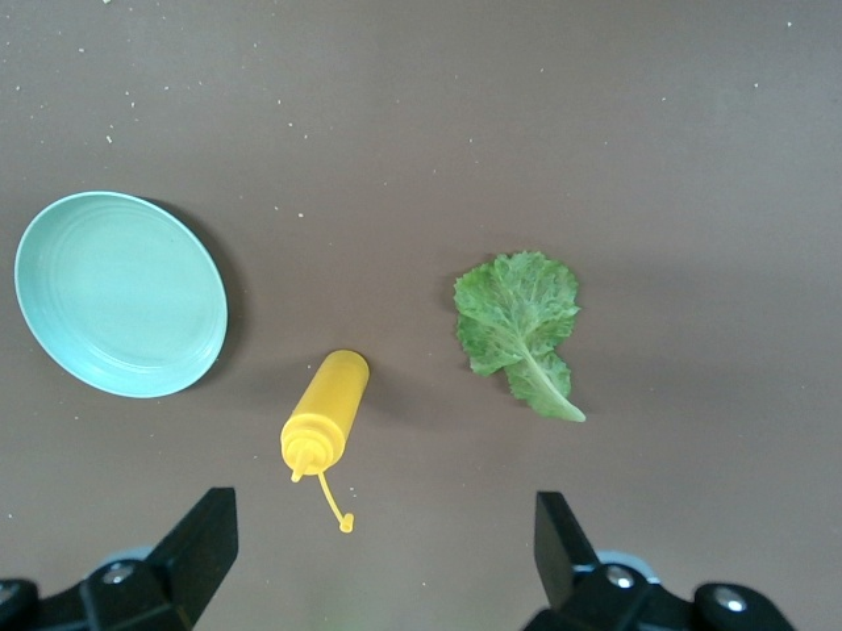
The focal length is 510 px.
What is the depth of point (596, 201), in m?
0.44
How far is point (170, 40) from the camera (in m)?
0.42
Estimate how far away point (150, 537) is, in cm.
58.7
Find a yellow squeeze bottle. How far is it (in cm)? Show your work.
Position in the image: (313, 434)
Endpoints: (280, 434), (345, 440)
Apparent span = √((345 - 280)² + (440 - 434)²) = 65 px
Real span ≈ 4.8 cm
Depth = focal length × real span / apparent span = 510 × 4.8 / 65 = 37.7 cm
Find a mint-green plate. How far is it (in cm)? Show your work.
Position in the image: (121, 292)
Endpoints: (40, 213), (201, 375)
Apparent span = √((201 - 40)² + (375 - 213)²) = 228 px
Real span ≈ 19.9 cm
Depth = focal length × real span / apparent span = 510 × 19.9 / 228 = 44.5 cm
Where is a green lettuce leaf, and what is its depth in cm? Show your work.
Position in the image: (516, 308)
Endpoints: (513, 256), (522, 399)
Apparent span = √((522 - 513)² + (399 - 256)²) = 143 px
Real span ≈ 13.6 cm
Depth = focal length × real span / apparent span = 510 × 13.6 / 143 = 48.5 cm
